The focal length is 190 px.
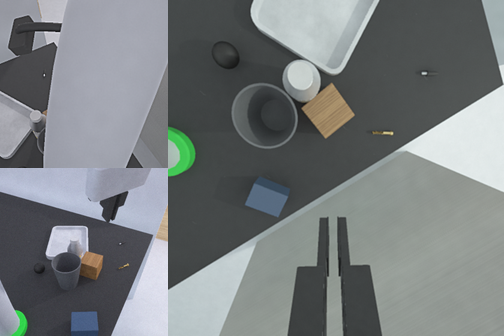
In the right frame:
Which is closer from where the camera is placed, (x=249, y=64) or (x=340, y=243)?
(x=340, y=243)

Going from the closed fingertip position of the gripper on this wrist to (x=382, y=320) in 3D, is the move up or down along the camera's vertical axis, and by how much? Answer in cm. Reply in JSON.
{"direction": "down", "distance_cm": 34.5}

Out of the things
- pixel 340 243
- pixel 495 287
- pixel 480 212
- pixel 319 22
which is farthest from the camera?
pixel 480 212

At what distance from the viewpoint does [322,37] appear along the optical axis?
1.118ft

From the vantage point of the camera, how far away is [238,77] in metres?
0.34

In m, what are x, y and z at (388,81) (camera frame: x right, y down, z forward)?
(0.104, -0.170, 0.379)

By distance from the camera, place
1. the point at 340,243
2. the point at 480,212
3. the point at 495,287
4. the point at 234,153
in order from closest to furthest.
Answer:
the point at 340,243 < the point at 234,153 < the point at 495,287 < the point at 480,212

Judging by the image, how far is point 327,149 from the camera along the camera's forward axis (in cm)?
40.3

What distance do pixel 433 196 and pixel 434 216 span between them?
11.0cm

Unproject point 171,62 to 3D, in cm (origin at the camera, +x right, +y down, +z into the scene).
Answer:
(-27.8, -17.8, 32.6)

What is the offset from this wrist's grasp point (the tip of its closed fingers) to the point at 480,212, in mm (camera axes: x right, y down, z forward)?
(454, 92, 454)

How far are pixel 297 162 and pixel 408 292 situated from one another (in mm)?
457

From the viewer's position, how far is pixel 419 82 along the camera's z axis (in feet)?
1.27

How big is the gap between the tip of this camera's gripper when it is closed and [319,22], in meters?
0.35

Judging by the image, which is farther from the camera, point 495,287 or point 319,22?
point 495,287

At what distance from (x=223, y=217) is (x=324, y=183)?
0.748 feet

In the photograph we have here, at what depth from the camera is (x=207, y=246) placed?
43.2 cm

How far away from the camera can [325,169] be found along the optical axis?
0.41 meters

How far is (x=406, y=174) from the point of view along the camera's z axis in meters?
1.01

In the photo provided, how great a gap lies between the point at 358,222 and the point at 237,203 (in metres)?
0.60

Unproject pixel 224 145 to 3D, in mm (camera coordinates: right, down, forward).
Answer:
(-215, -45, 375)

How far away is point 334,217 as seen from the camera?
1028mm

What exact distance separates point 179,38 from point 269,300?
0.87 meters

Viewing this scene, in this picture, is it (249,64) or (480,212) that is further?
(480,212)

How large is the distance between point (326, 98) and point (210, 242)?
15.68 inches

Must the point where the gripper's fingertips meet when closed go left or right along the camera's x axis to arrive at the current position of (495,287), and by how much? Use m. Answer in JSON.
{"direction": "right", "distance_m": 0.357}

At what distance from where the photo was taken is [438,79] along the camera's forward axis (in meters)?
0.39
